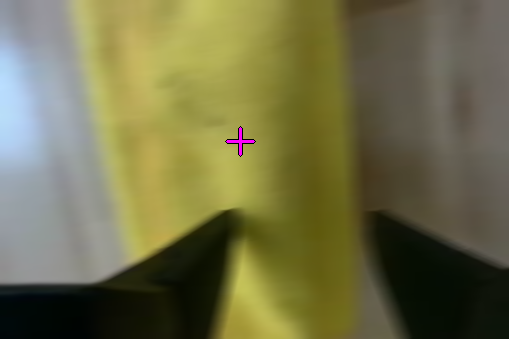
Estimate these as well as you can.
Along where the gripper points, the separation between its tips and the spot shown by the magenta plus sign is 11 millimetres.
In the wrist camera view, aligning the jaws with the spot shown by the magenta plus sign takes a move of 24 millimetres to the left and 28 millimetres up.
